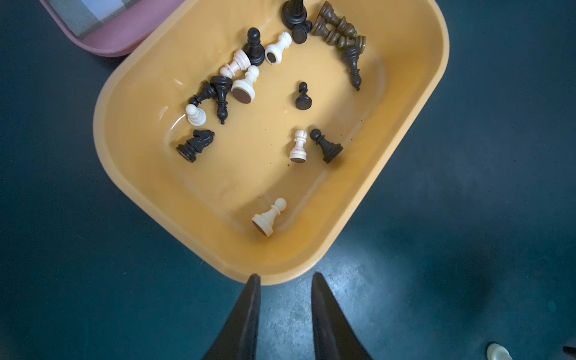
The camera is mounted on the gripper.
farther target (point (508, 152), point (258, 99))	Point (508, 152)
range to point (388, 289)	196 millimeters
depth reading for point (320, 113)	199 millimeters
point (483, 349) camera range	207 millimeters
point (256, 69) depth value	185 millimeters
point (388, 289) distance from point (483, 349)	122 millimeters
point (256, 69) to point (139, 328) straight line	229 millimeters
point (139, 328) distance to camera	164 millimeters
